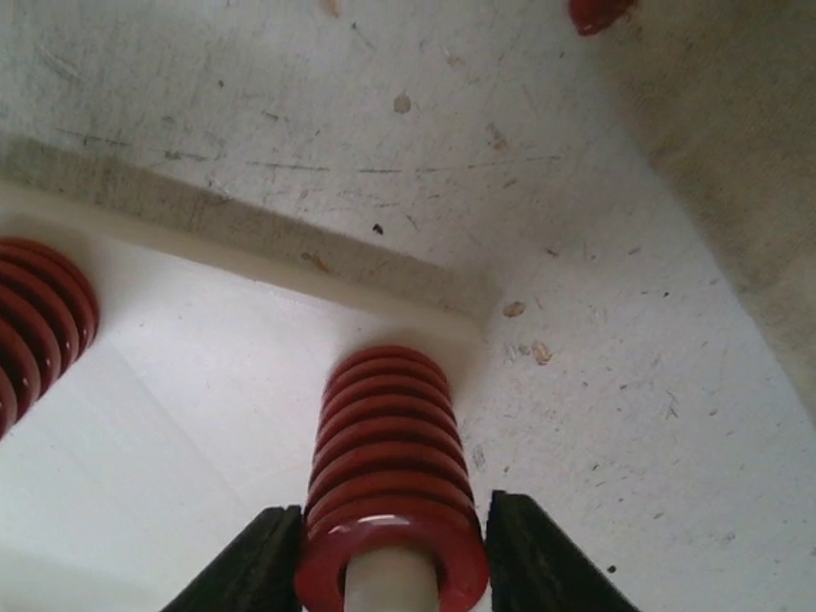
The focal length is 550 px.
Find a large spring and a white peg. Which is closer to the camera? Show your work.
Large spring: pixel (388, 424), depth ≈ 9.4 cm
White peg: pixel (389, 601), depth ≈ 7.3 cm
Depths: 7.3 < 9.4
Closer: white peg
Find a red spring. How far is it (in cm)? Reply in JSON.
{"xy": [388, 467], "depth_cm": 8.7}
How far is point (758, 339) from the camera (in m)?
0.139
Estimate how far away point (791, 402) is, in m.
0.148
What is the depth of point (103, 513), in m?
0.144
